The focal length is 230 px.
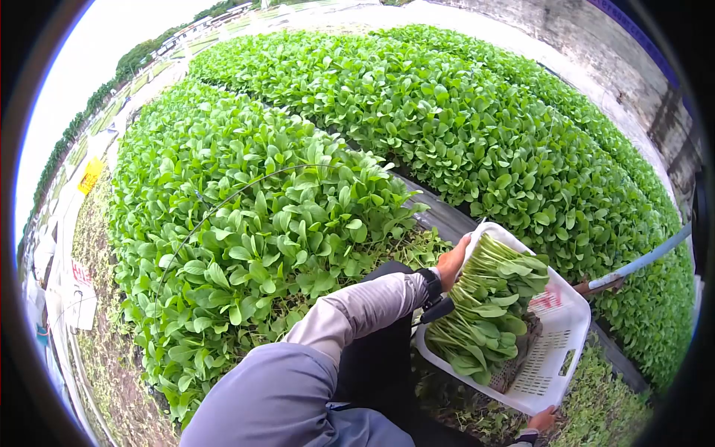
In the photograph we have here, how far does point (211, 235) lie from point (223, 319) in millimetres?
300

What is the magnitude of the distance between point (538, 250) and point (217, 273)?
133.9 cm

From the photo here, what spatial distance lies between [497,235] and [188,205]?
122.9cm

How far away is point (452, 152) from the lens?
3.388ft

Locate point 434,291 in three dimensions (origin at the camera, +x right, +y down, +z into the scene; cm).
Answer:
(14.1, 13.2, 41.6)

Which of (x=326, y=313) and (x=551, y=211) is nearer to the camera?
(x=326, y=313)

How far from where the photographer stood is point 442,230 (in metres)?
1.133

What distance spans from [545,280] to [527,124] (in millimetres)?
1197

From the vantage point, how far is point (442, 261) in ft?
1.542

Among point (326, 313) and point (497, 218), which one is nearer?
point (326, 313)

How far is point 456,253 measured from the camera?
18.33 inches

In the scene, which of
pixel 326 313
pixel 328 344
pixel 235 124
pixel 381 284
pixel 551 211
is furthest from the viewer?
pixel 235 124

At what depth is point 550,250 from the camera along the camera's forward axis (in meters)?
0.883

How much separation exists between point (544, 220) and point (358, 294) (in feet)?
3.248

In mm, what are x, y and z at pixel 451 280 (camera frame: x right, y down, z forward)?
(187, 119, 443)

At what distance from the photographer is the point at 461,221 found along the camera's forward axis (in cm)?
112.2

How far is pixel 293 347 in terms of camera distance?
0.767ft

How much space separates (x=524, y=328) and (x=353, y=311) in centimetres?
43.9

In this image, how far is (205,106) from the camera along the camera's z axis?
1.187 m

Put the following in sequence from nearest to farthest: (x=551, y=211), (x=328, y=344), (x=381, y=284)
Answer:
1. (x=328, y=344)
2. (x=381, y=284)
3. (x=551, y=211)

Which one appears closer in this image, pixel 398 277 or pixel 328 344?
pixel 328 344

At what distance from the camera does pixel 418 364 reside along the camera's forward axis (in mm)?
731

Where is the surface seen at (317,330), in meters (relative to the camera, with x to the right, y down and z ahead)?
(-0.061, 0.148, 0.288)
